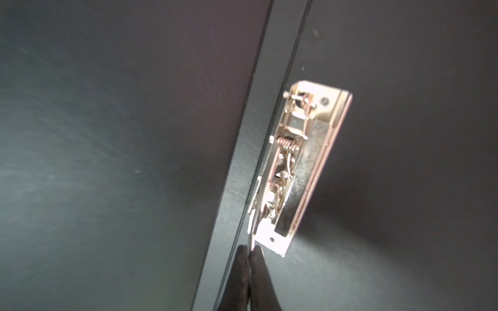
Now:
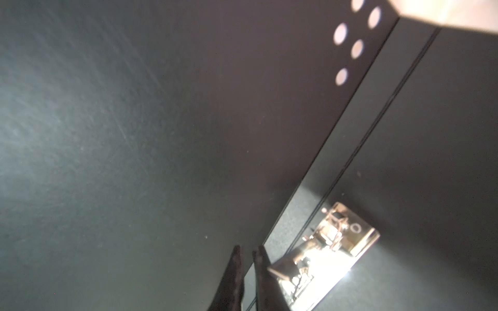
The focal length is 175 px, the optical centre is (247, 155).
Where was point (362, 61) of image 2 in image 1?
out of view
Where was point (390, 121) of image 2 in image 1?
out of view
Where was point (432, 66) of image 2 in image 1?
out of view
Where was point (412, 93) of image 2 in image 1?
out of view
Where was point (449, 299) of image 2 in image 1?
[386, 126]
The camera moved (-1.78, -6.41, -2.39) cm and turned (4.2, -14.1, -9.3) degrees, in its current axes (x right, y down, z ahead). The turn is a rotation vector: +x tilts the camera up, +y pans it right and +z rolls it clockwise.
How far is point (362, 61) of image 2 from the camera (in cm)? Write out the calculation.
In image 1: out of view, so can't triangulate
Depth by eye ~ 10.6 cm
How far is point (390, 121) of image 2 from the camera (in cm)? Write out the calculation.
In image 1: out of view, so can't triangulate
Depth by eye ~ 10.0 cm
